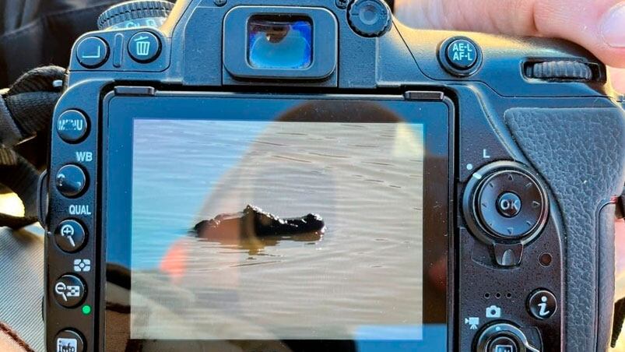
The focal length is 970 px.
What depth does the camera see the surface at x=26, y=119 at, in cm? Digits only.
24.8
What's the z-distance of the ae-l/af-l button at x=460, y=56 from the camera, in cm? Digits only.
22.0
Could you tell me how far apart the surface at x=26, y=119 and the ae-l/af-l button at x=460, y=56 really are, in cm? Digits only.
11.1
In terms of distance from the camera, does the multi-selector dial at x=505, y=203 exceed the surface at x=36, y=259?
no
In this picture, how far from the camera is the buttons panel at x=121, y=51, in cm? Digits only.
21.8
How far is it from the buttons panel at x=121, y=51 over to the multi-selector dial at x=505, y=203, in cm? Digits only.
9.2
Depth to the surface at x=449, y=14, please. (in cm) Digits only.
26.5
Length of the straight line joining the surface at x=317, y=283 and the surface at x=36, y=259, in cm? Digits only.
8.9
